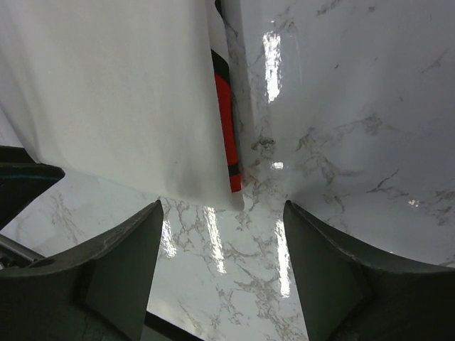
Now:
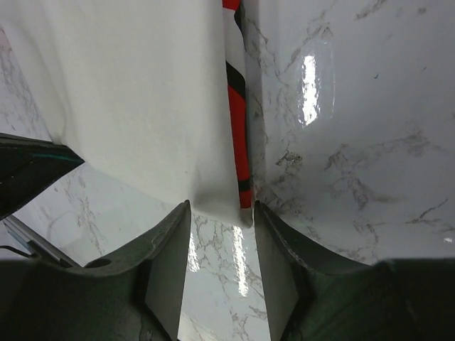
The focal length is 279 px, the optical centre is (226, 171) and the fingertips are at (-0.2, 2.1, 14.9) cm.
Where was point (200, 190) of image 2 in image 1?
[191, 177]
